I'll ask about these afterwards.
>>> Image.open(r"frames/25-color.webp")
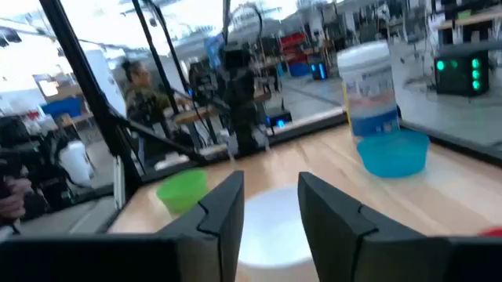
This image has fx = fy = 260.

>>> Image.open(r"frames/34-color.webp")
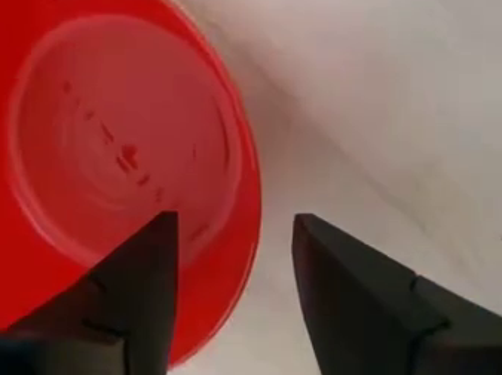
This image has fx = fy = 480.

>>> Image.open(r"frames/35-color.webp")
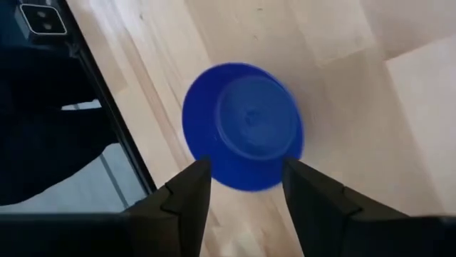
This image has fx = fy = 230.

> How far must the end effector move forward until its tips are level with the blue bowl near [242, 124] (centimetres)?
Still 13.4cm.
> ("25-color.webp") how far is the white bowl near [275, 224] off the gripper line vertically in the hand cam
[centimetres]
Roughly 20.0cm down.
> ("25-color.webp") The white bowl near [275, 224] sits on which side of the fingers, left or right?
Right, as far as I can tell.
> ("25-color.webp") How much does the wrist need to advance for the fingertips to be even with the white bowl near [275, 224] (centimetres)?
Approx. 22.1cm.
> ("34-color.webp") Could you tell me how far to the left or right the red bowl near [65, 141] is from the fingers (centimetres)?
Just about 5.5cm left.
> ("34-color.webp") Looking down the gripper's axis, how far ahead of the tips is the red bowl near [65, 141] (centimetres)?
6.0cm ahead.
